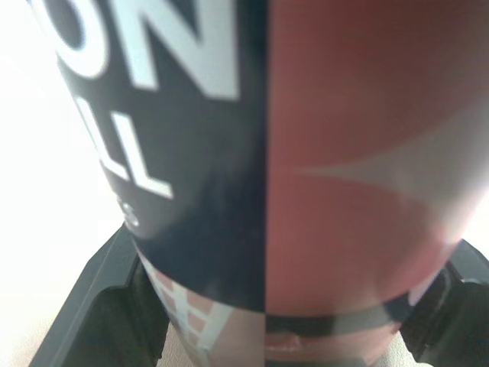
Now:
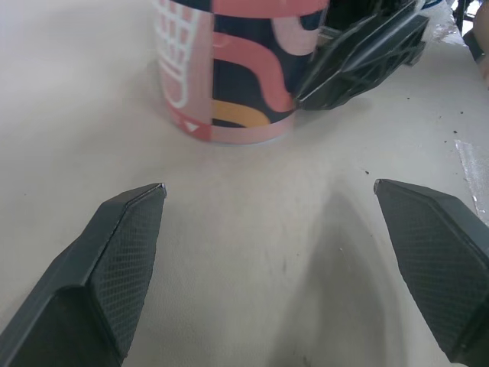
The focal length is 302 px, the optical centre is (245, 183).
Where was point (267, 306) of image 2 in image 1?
out of view
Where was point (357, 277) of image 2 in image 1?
out of view
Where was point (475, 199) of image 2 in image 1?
out of view
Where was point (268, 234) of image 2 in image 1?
out of view
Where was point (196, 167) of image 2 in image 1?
out of view
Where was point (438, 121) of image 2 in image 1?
out of view
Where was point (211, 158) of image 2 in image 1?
out of view
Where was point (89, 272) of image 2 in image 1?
on the gripper
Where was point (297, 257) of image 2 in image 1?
out of view
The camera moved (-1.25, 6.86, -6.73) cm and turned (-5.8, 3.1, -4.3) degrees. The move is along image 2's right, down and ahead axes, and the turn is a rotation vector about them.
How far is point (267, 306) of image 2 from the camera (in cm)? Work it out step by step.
In image 1: out of view, so can't triangulate
Depth: about 9.1 cm
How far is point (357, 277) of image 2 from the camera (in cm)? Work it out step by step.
In image 1: out of view, so can't triangulate
Depth: about 10.0 cm
